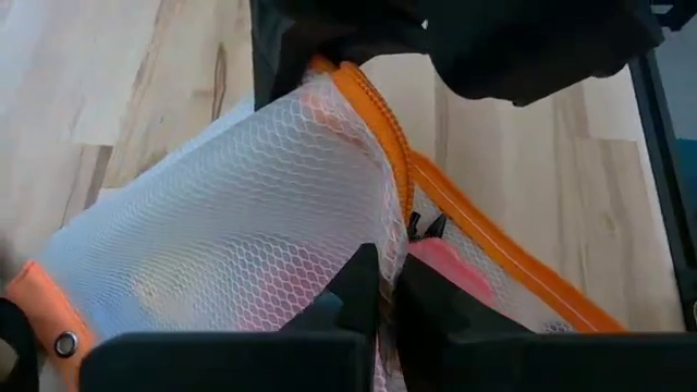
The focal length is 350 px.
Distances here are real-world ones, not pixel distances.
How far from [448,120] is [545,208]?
86mm

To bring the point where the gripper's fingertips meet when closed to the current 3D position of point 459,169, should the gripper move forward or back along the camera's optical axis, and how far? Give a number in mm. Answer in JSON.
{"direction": "forward", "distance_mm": 123}

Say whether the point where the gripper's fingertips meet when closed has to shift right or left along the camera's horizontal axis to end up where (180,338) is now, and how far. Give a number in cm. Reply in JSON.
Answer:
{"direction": "left", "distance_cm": 2.7}

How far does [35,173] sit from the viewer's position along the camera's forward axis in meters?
0.238

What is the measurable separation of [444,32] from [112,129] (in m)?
0.256

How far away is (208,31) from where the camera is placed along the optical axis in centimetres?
27.6

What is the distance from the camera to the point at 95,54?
27.0cm

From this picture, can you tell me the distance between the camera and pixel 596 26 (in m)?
0.068

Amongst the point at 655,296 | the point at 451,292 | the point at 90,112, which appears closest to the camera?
the point at 451,292

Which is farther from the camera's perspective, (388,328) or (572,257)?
(572,257)

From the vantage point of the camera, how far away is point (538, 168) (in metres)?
0.232

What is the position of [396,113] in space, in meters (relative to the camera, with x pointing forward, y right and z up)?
(0.248, 0.032, 0.060)

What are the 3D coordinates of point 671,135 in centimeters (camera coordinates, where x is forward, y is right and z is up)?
(23.8, 21.9, 4.3)

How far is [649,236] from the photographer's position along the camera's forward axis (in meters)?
0.216

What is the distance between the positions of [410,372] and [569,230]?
0.616ft

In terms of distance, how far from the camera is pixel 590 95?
9.83 inches

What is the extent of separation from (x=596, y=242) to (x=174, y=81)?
0.308 metres

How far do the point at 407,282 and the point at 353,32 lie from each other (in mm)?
84

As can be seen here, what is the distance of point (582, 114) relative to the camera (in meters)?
0.245

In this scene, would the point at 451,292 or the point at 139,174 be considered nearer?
the point at 451,292

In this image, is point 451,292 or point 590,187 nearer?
point 451,292

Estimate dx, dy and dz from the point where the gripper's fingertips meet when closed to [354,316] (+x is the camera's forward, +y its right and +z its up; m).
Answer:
(-0.047, -0.010, -0.002)

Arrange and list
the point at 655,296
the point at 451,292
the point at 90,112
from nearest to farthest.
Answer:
the point at 451,292 < the point at 655,296 < the point at 90,112

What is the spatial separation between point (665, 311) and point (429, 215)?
0.476 feet

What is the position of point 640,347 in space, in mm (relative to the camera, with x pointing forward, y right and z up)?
(35, 29, -15)

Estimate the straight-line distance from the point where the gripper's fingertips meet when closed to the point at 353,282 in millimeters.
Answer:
34

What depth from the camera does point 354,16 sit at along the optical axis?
4.31 inches
